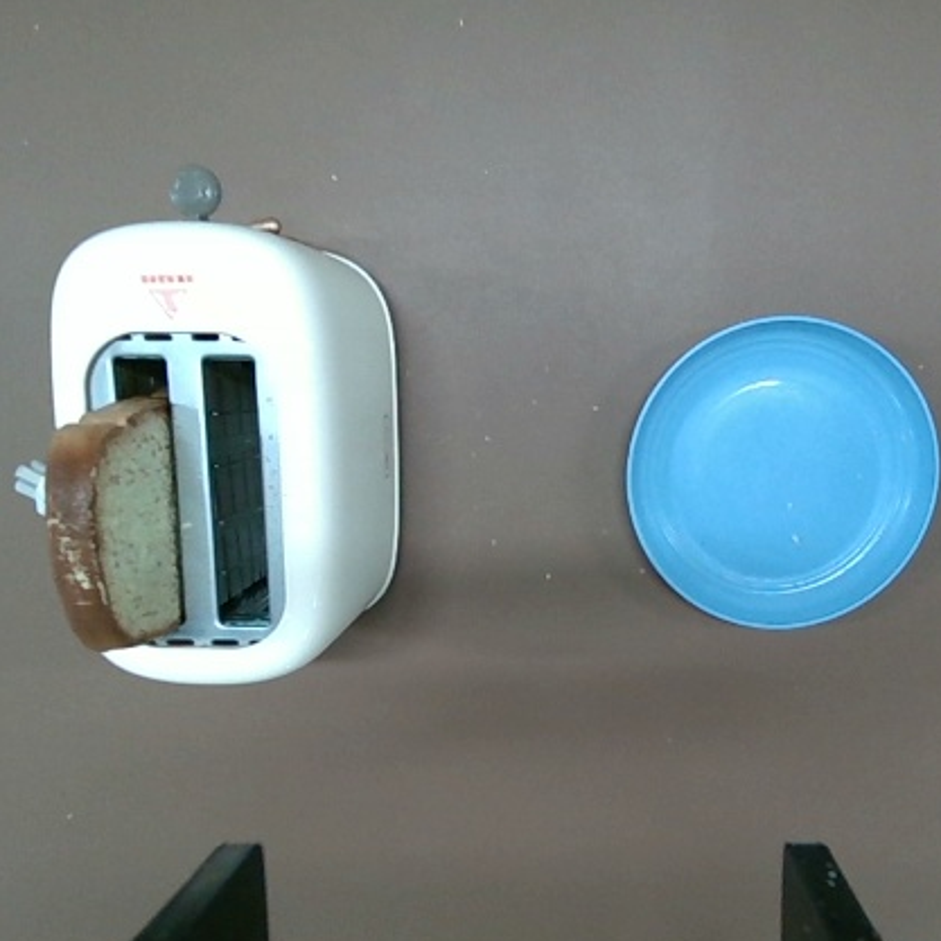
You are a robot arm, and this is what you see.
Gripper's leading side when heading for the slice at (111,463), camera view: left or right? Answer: left
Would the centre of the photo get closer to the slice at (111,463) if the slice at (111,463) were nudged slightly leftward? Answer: no
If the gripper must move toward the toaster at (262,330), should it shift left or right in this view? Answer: left
